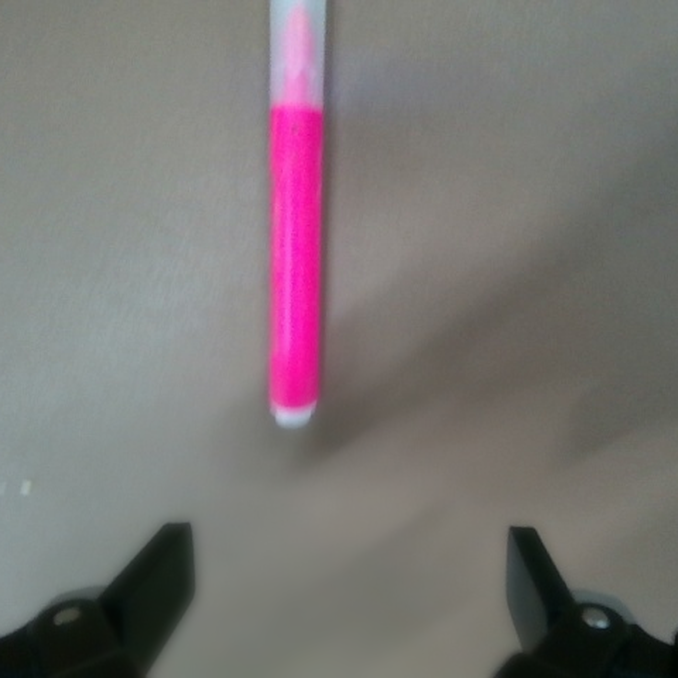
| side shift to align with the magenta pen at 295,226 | Left: 1.8 cm. |
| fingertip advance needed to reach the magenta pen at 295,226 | 1.4 cm. |
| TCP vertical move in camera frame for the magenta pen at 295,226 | Up. |
